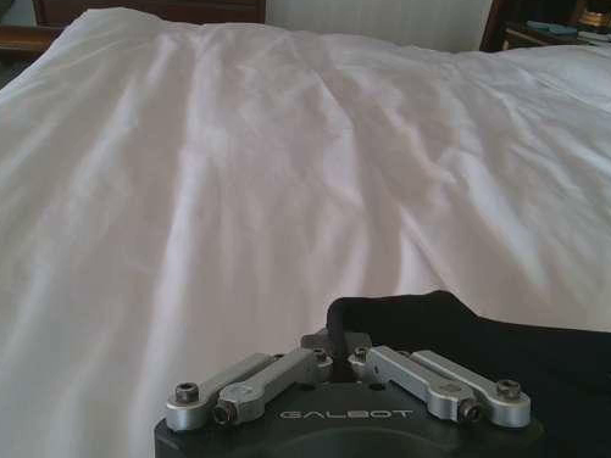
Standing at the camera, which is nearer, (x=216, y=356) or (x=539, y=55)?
(x=216, y=356)

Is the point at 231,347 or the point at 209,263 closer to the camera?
the point at 231,347

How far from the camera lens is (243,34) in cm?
106.5

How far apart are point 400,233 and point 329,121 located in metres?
0.266

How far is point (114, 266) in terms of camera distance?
351mm

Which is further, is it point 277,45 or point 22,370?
point 277,45

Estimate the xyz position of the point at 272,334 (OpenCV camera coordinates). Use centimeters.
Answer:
(-2.2, 7.0, 32.0)

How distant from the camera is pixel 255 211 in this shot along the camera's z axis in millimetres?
434

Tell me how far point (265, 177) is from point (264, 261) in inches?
5.23

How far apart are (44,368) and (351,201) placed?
0.954 feet

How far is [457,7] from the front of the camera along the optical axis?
3.150 meters

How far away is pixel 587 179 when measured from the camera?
1.965ft

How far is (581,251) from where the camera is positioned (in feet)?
1.429

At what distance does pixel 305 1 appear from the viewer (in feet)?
9.738

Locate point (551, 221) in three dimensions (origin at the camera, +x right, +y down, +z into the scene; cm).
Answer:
(24.4, -0.8, 47.5)

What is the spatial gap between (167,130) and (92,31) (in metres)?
0.507

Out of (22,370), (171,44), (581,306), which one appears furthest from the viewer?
(171,44)

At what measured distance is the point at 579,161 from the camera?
2.216 feet

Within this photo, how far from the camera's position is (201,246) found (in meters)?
0.384

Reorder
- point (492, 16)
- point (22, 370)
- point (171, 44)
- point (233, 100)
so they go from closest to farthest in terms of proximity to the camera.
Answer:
point (22, 370), point (233, 100), point (171, 44), point (492, 16)

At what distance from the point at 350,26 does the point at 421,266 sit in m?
3.017

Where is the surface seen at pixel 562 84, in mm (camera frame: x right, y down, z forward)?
(579, -325, 1077)

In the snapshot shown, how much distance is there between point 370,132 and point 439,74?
1.592 feet
